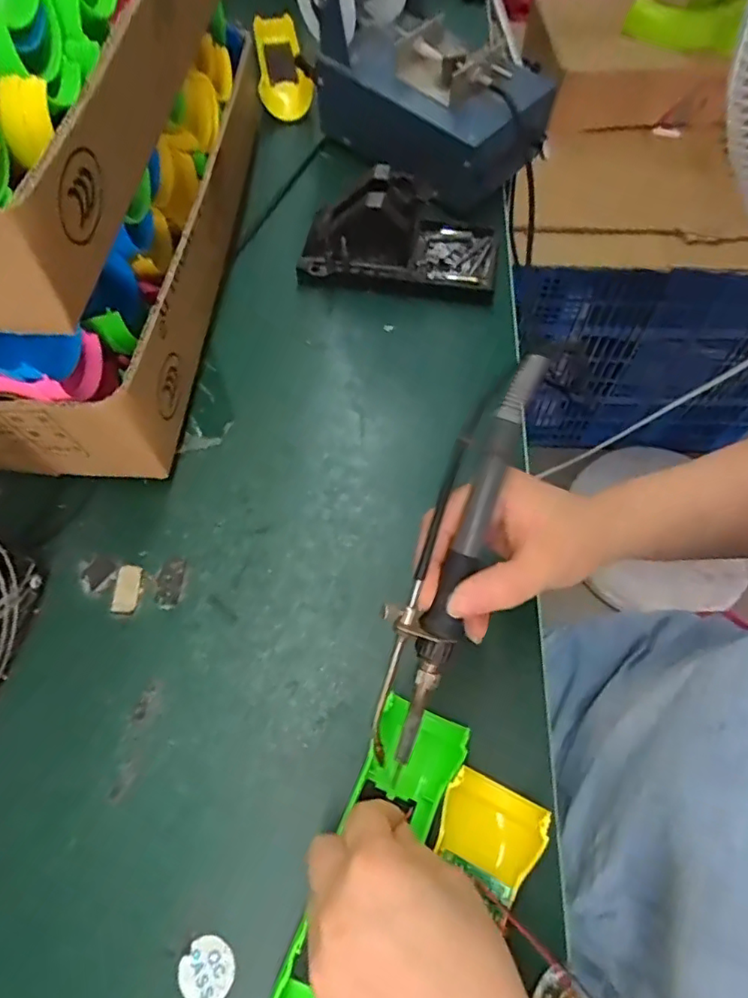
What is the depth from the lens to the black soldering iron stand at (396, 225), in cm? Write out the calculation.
Edges: (307, 233), (497, 254)
Physical size across the line of sight ≈ 15.1 cm
Size in the image = √((497 - 307)² + (254 - 233)²) = 191 px
Focal length ≈ 570 px
Depth = focal length × physical size / size in the image = 570 × 15.1 / 191 = 45.1 cm
